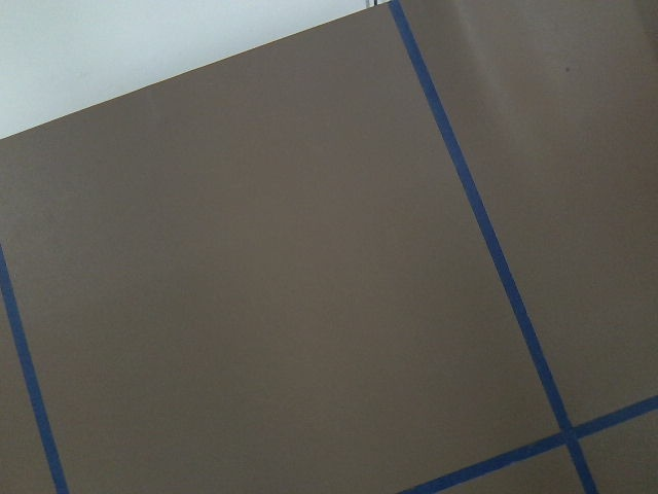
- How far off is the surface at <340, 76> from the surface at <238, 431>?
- About 12.4 inches, straight-line.
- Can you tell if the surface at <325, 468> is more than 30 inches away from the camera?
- No
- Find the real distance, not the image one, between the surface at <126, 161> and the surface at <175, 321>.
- Just about 5.8 inches.
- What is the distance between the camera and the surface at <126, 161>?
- Depth: 16.6 inches.
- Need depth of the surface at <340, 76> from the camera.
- The camera is 16.7 inches from the surface at <340, 76>.
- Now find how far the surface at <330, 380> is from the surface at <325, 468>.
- 2.8 inches or so.
